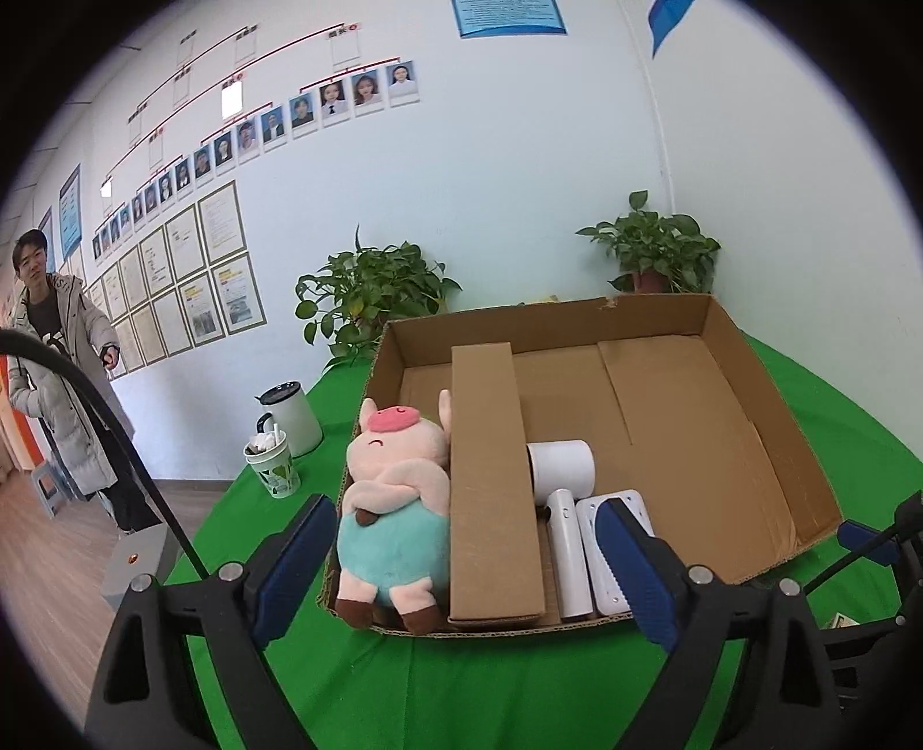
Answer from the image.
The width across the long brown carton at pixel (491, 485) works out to 5.6cm.
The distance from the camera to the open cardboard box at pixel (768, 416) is 27.2cm.
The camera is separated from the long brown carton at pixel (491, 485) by 24.0cm.
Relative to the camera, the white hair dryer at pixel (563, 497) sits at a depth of 25.9cm.
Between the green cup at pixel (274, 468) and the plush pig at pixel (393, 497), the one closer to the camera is the plush pig.
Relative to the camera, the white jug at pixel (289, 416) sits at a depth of 49.7cm.
